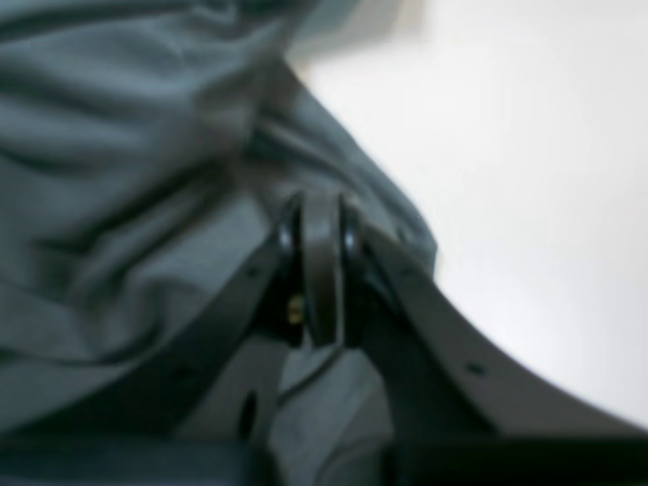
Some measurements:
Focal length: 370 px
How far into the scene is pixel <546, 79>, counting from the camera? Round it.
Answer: 19 cm
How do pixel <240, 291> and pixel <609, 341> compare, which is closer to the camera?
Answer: pixel <240, 291>
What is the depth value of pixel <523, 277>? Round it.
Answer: 20 cm
